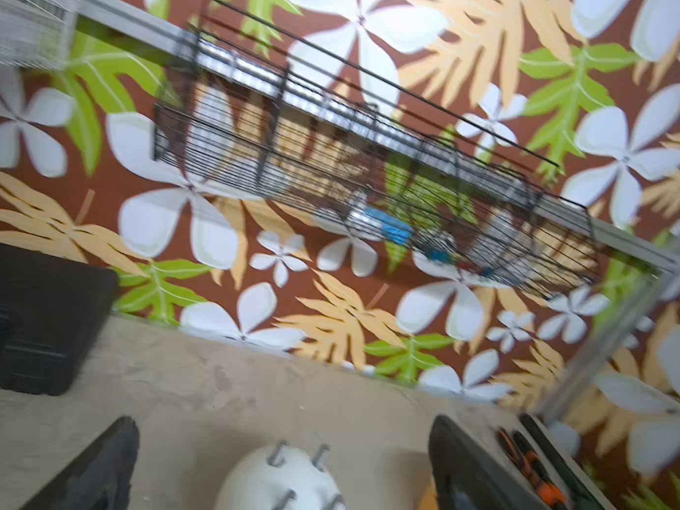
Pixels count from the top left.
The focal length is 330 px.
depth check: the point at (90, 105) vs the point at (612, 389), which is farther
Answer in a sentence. The point at (612, 389) sits farther back.
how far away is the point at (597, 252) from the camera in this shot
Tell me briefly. 0.715 m, roughly.
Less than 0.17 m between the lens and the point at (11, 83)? No
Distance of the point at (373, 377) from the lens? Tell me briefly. Maybe 0.662 m.
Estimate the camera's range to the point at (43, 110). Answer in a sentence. I'd estimate 0.375 m.
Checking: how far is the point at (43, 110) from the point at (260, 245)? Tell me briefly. Somewhere around 0.343 m.
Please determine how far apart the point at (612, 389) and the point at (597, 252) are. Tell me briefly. About 0.283 m apart.
